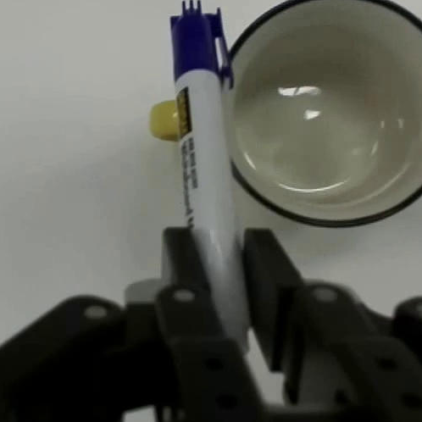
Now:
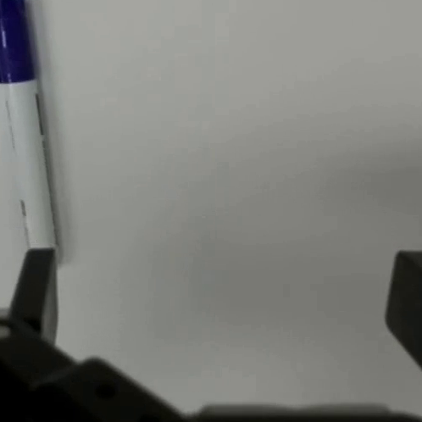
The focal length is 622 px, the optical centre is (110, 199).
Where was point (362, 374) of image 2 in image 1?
out of view
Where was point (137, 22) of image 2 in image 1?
out of view
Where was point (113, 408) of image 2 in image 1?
on the gripper
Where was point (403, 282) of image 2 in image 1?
on the gripper
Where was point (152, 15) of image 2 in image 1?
out of view
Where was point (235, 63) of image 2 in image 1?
out of view
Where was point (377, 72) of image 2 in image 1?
out of view
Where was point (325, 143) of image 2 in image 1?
out of view
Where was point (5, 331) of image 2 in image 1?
on the gripper
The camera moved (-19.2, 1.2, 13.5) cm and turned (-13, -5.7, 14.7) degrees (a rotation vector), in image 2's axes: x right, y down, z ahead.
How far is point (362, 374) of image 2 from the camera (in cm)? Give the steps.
In image 1: out of view, so can't triangulate
Depth ≈ 29.2 cm
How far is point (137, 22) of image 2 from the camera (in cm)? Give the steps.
In image 1: out of view, so can't triangulate
Depth ≈ 26.8 cm
